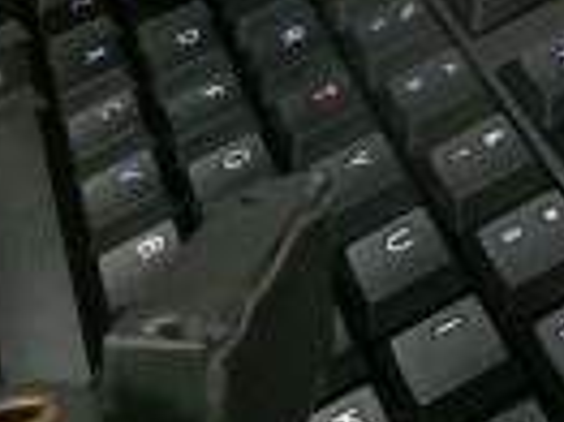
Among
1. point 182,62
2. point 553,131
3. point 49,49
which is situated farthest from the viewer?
point 49,49

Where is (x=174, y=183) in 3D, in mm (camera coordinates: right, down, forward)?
(-19, -5, 181)

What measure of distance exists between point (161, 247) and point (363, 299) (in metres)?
0.039

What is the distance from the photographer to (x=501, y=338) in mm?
130

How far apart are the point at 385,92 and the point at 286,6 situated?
0.036 metres

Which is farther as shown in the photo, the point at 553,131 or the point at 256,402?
the point at 553,131

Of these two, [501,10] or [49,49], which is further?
[49,49]

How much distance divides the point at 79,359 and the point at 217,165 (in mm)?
40

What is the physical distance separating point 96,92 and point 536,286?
104 millimetres

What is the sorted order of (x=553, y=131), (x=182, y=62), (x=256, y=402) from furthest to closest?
(x=182, y=62) > (x=553, y=131) > (x=256, y=402)

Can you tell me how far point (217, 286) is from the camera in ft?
0.260

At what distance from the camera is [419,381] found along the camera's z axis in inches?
5.19

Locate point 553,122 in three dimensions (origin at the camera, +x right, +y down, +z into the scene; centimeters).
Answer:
(4.5, -1.5, 15.0)

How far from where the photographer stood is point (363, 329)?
146 millimetres

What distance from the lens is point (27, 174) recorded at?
0.193 m

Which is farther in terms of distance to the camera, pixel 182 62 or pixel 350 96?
pixel 182 62

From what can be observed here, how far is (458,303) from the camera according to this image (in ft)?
0.446

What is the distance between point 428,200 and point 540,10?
4.4 cm

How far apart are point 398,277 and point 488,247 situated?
1.5 centimetres

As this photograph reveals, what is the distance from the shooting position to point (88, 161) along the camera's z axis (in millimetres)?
187

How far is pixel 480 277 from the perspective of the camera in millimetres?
142

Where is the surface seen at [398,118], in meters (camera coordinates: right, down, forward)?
(0.020, -0.016, 0.164)

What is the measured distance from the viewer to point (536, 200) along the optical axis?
140 mm
